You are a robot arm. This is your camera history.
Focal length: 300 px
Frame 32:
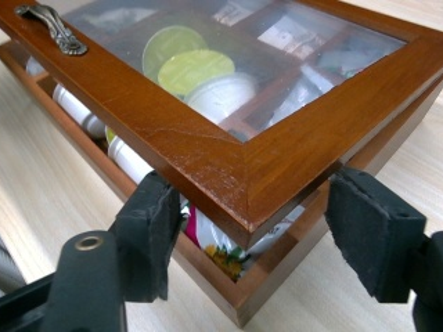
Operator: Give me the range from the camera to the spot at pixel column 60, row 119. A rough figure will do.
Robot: Close to 175 millimetres.
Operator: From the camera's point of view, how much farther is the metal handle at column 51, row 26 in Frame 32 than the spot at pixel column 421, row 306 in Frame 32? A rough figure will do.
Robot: It's 81 millimetres deeper.
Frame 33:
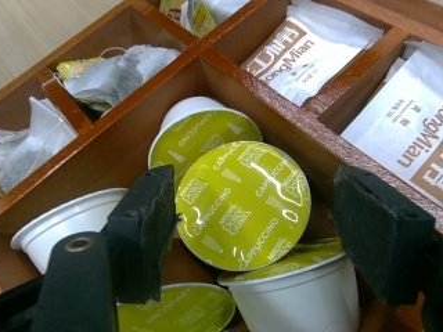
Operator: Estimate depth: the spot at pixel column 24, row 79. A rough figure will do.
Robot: It's 157 millimetres away.
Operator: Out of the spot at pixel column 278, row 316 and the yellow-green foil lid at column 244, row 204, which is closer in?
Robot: The spot at pixel column 278, row 316, by the look of it.
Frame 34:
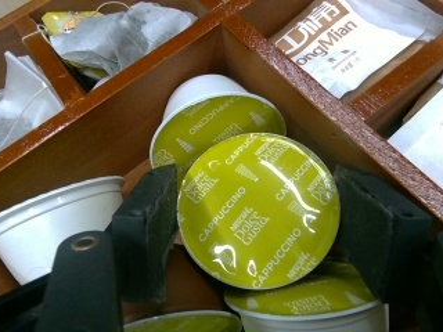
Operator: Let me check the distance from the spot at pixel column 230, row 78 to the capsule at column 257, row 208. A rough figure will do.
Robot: It comes to 64 millimetres.
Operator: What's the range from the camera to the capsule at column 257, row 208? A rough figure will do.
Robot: Roughly 89 millimetres from the viewpoint.
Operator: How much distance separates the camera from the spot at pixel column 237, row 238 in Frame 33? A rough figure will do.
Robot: That's 109 millimetres.
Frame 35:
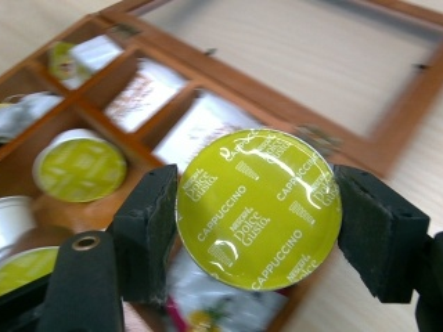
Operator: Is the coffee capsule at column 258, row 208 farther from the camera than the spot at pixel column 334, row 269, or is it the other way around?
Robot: The spot at pixel column 334, row 269 is deeper.
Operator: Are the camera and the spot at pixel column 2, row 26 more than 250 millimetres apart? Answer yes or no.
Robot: Yes
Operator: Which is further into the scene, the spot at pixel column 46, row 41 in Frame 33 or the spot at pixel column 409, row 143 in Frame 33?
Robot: The spot at pixel column 46, row 41 in Frame 33 lies farther out.
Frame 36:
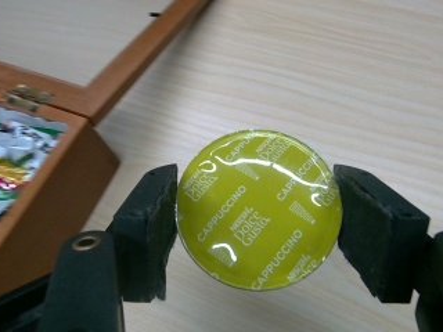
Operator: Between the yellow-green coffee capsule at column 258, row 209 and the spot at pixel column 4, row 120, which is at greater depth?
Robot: That's the spot at pixel column 4, row 120.
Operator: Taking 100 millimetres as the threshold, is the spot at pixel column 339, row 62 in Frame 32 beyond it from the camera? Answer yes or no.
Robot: Yes
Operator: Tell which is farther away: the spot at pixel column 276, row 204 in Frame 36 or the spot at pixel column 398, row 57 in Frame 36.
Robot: Farther: the spot at pixel column 398, row 57 in Frame 36
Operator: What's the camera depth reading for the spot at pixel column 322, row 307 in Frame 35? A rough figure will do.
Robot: About 175 millimetres from the camera.
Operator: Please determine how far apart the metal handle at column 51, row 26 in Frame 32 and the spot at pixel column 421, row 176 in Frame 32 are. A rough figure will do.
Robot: 226 millimetres or so.
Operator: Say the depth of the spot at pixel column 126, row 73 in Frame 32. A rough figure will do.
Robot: The depth is 113 millimetres.
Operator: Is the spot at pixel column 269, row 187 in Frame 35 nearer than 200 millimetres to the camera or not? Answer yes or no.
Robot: Yes
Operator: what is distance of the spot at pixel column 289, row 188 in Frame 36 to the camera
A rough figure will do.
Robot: Approximately 81 millimetres.
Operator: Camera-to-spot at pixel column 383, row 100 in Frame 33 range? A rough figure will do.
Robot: Roughly 118 millimetres.
